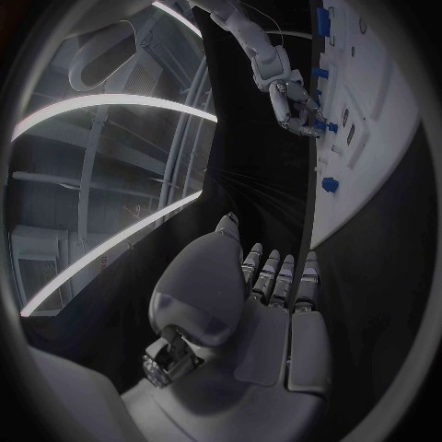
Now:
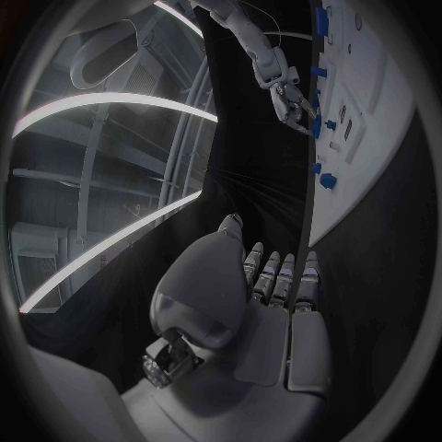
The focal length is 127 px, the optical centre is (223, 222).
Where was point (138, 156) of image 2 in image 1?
[138, 157]
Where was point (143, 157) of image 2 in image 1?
[142, 157]
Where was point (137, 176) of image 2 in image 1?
[137, 177]
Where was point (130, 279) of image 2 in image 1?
[131, 281]
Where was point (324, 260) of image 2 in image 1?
[326, 263]
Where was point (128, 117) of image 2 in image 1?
[127, 118]
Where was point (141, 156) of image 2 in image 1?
[141, 157]
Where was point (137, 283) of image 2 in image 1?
[138, 285]
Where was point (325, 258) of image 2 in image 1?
[327, 262]
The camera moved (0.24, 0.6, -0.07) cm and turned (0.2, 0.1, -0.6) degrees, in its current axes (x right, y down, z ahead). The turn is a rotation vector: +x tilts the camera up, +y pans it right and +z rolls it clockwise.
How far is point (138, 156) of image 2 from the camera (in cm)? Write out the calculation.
Same point in image 1: (138, 157)
Lens distortion: too large to triangulate
Depth by eye ≈ 180.8 cm
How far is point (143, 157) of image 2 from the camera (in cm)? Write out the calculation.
Same point in image 1: (142, 157)
Lens distortion: too large to triangulate
Depth by eye ≈ 189.4 cm
